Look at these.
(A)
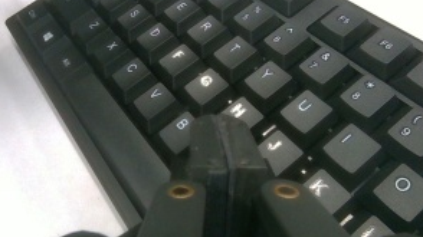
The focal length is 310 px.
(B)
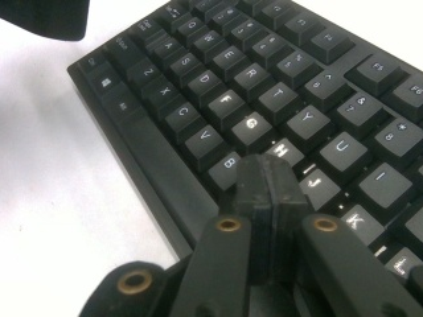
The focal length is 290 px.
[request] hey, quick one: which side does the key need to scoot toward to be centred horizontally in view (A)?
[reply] left
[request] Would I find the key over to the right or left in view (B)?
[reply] right
